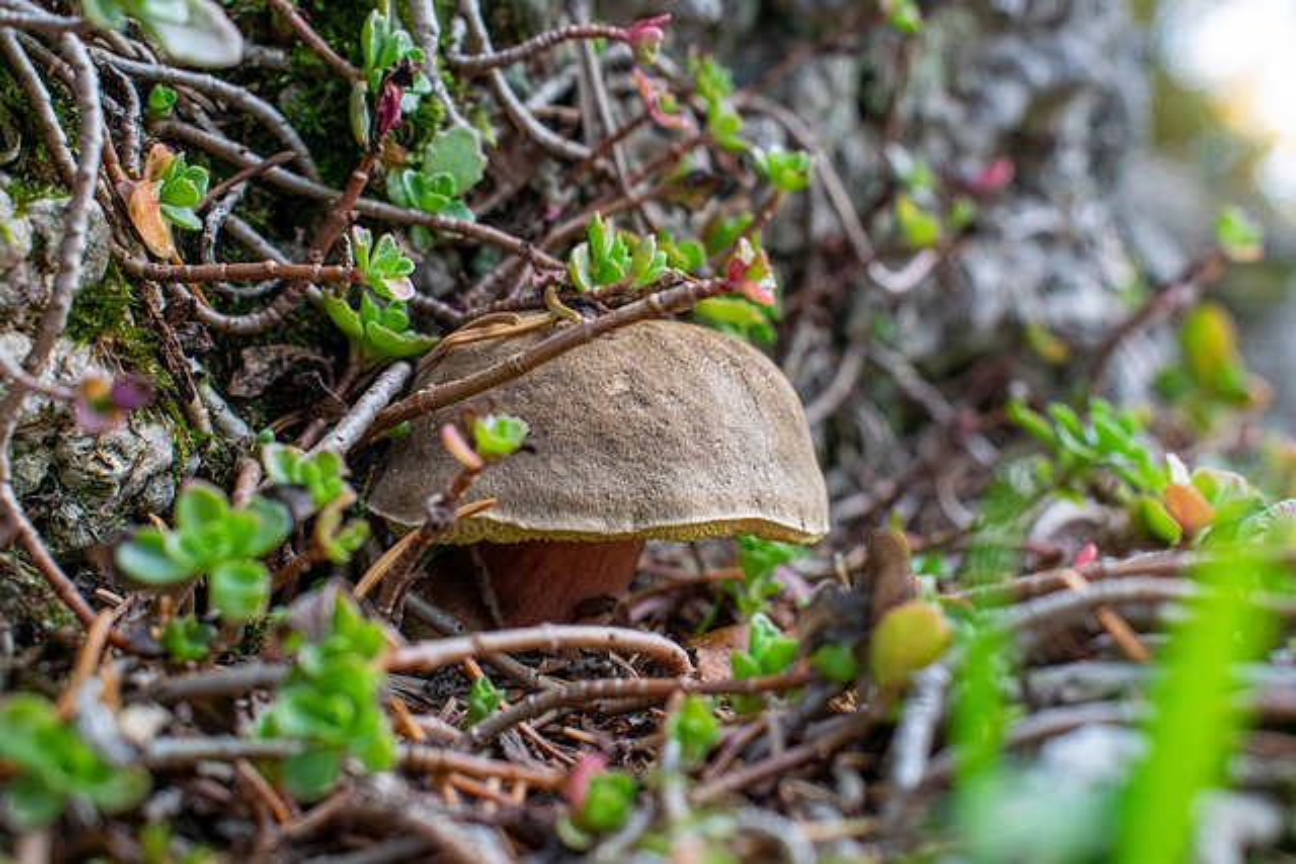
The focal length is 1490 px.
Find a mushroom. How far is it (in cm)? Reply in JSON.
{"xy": [608, 468], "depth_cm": 23.9}
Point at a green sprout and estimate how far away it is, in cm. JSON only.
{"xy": [333, 705], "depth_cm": 18.4}
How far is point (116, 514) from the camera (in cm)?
24.0
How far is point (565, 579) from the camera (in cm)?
26.8
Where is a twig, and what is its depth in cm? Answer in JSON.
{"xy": [359, 205], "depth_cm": 27.0}
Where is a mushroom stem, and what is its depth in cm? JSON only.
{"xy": [529, 579], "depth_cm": 26.6}
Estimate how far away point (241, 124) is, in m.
0.277
